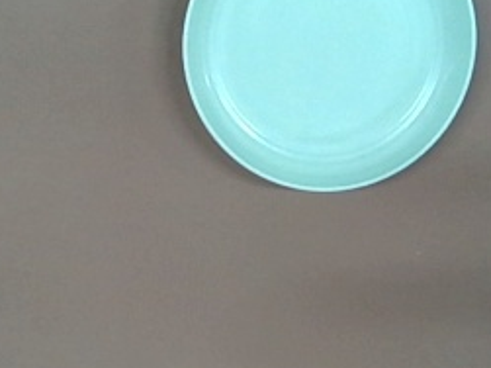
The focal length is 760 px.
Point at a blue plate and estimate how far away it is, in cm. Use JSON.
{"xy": [329, 22], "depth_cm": 52.7}
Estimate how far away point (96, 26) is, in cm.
53.2
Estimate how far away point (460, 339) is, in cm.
60.4
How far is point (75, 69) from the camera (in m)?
0.541
